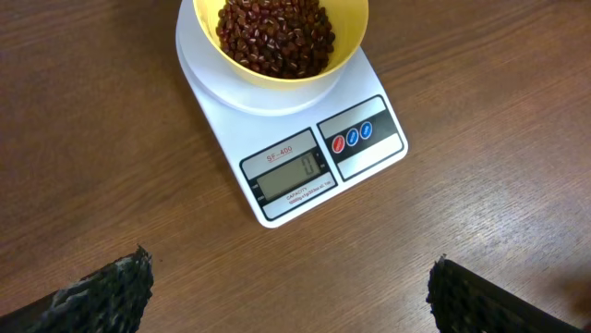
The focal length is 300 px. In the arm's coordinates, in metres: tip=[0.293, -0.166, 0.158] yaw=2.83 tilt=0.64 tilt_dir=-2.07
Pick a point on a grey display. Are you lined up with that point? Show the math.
Grey display: at (292, 174)
Spot straight below the gripper: (267, 238)
Gap right in the image ≈ 0.019 m
Gap up in the image ≈ 0.053 m
Image right, in the arm's axes = (cos(yaw), sin(yaw)) = (cos(2.83), sin(2.83)) = (-0.952, 0.307)
Image up, in the arm's axes = (-sin(yaw), cos(yaw)) = (-0.307, -0.952)
Move = gap right × image right + gap up × image up = 0.019 × (-0.952, 0.307) + 0.053 × (-0.307, -0.952) = (-0.034, -0.045) m
New position = tip + move = (0.293, -0.166) + (-0.034, -0.045) = (0.259, -0.211) m
Distance to move = √((-0.034)² + (-0.045)²) = 0.056 m
Lined up (within 0.02 m)? 0.056 ≥ 0.02, so no
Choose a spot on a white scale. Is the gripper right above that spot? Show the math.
White scale: at (302, 154)
Spot straight below the gripper: (267, 238)
Gap right in the image ≈ 0.027 m
Gap up in the image ≈ 0.071 m
Image right, in the arm's axes = (cos(yaw), sin(yaw)) = (cos(2.83), sin(2.83)) = (-0.952, 0.307)
Image up, in the arm's axes = (-sin(yaw), cos(yaw)) = (-0.307, -0.952)
Move = gap right × image right + gap up × image up = 0.027 × (-0.952, 0.307) + 0.071 × (-0.307, -0.952) = (-0.048, -0.059) m
New position = tip + move = (0.293, -0.166) + (-0.048, -0.059) = (0.245, -0.225) m
Distance to move = √((-0.048)² + (-0.059)²) = 0.076 m
Lined up (within 0.02 m)? 0.076 ≥ 0.02, so no
